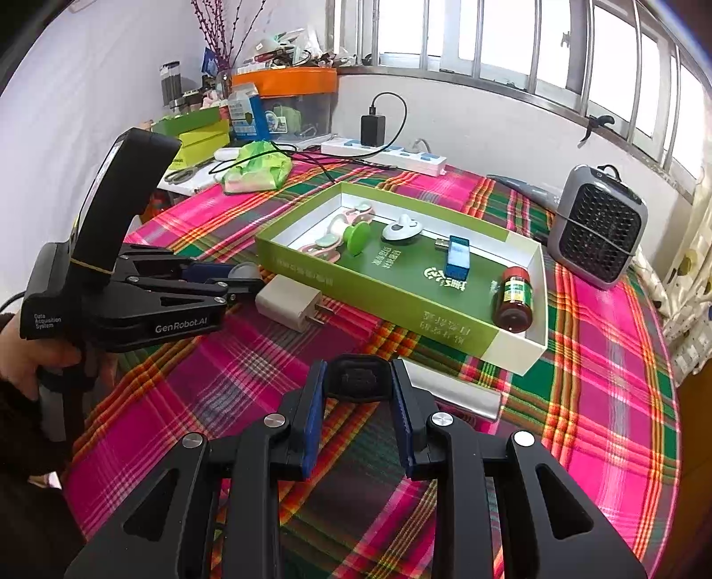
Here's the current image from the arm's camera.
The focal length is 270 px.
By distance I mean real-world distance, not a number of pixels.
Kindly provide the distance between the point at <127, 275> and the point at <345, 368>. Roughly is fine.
around 5 in
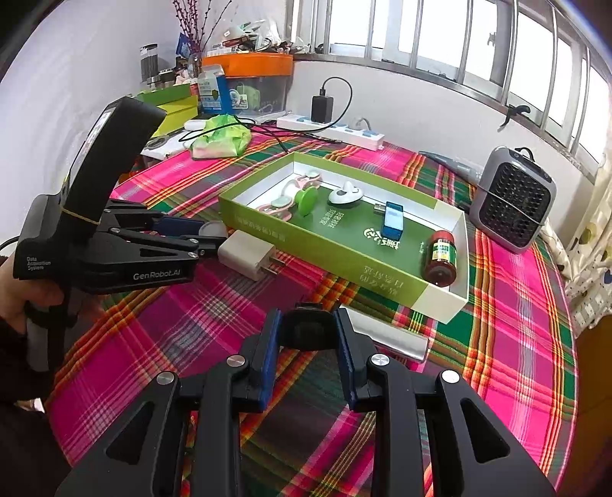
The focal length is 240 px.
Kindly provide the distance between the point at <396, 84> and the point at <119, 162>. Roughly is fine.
around 27 in
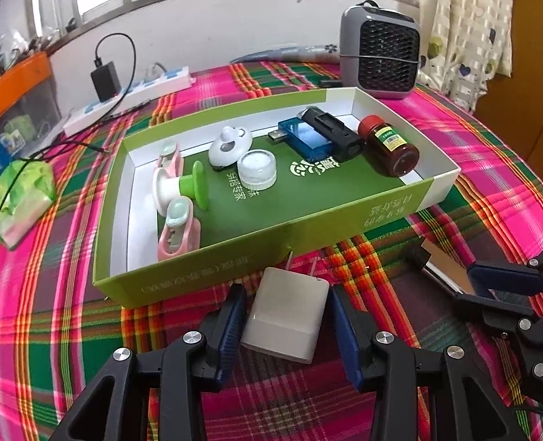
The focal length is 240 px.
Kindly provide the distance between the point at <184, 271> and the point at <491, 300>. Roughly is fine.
around 6 in
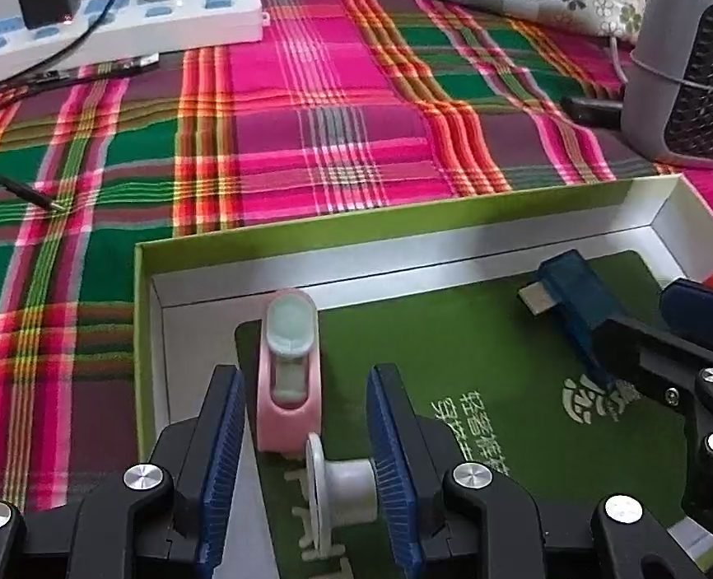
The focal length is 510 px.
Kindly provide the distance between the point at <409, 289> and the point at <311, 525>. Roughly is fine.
around 4 in
